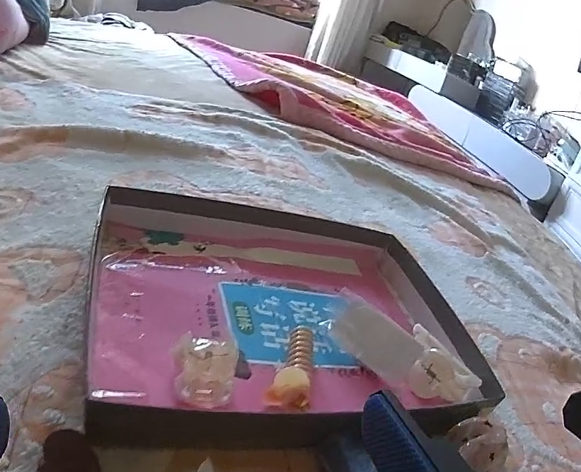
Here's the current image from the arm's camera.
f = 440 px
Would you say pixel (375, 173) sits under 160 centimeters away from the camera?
Yes

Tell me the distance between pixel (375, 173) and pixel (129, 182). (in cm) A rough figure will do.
~43 centimeters

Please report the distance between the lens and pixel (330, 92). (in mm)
~1182 millimeters

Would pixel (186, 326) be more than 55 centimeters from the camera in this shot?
No

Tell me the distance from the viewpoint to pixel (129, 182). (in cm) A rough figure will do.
~45 centimeters

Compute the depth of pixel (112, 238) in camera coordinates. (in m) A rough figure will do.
~0.34 meters

